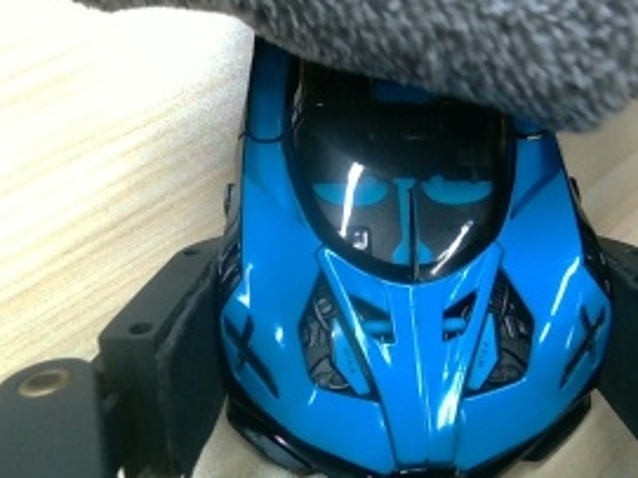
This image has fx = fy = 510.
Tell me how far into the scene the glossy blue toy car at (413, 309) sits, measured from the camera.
7.3 cm.
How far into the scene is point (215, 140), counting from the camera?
Around 13.6 cm.
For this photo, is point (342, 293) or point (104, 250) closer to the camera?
Point (342, 293) sits closer.
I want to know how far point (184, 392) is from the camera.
Roughly 6.9 cm from the viewpoint.
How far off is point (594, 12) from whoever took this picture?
Its depth is about 6.3 cm.
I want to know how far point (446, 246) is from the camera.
Maybe 7.7 cm.
